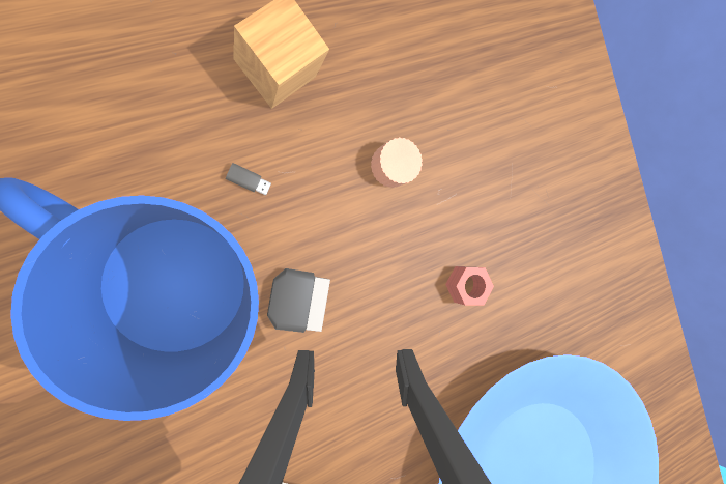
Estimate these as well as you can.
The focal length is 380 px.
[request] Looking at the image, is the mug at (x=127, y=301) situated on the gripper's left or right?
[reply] Left for the mug at (x=127, y=301).
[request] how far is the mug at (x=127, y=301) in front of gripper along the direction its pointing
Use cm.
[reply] 4.6 centimeters or so.
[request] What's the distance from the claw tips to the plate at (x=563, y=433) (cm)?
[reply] roughly 22.6 centimeters
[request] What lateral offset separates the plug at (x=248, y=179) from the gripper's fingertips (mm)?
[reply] Roughly 61 millimeters left.
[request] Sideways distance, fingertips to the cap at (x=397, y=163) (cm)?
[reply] Estimate: 3.0 centimeters right.
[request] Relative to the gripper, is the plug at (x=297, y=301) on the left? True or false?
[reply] true
